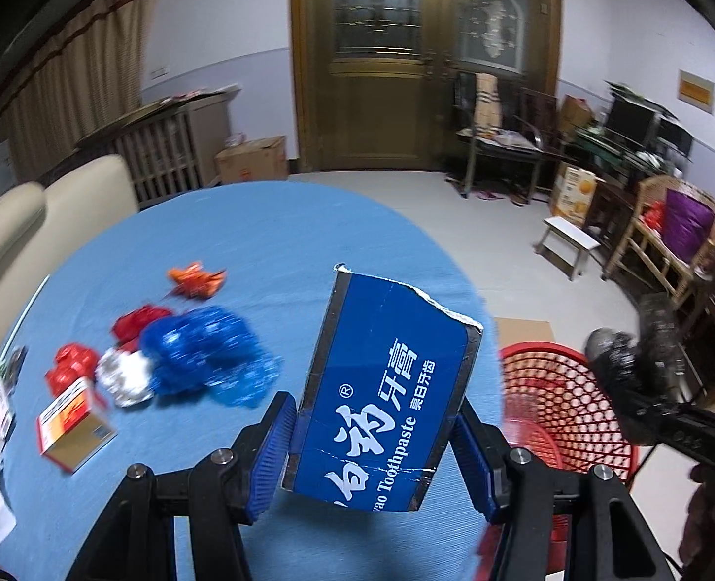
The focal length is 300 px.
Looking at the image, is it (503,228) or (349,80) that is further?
(349,80)

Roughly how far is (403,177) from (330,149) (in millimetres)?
671

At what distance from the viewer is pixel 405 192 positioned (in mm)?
2120

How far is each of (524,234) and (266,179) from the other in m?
1.807

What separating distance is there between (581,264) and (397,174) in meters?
1.634

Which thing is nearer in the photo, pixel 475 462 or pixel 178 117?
pixel 475 462

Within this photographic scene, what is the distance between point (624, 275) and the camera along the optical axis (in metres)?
1.388

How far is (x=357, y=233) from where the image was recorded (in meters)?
0.427

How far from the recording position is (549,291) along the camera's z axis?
126.7 centimetres

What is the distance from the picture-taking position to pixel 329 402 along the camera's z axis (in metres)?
0.098

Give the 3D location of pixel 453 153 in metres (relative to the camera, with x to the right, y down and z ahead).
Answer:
(0.839, -1.245, 2.412)

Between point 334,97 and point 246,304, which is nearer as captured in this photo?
point 246,304

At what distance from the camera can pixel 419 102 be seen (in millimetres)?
2124

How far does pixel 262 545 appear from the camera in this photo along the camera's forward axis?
13.9 cm

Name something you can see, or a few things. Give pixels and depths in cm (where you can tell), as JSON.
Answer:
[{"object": "torn blue toothpaste box", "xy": [392, 376], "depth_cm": 9.7}, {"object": "orange wrapper", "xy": [195, 280], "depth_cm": 31.9}, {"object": "blue table", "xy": [279, 238], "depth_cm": 42.6}, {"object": "small orange-and-white carton", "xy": [72, 426]}, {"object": "blue plastic bag", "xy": [205, 357], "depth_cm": 21.4}, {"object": "basket", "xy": [565, 401], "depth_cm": 32.9}]

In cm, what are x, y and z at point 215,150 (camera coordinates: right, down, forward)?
(-105.8, -106.9, 191.9)

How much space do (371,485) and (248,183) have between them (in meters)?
0.679

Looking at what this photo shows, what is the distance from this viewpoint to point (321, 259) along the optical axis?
0.379 metres
